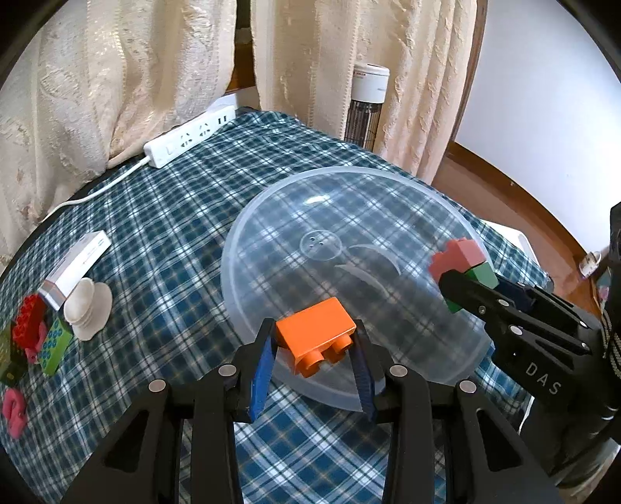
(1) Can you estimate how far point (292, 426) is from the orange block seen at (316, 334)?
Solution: 7.9 cm.
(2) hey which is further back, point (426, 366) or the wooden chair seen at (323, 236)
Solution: Not in the image.
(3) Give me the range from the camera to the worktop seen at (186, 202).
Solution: 24.6 cm.
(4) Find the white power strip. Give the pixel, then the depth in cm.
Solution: (190, 136), 32.0 cm
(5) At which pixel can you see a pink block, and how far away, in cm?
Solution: (458, 258), 13.1 cm
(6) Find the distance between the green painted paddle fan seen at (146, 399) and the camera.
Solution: No green painted paddle fan in this image.
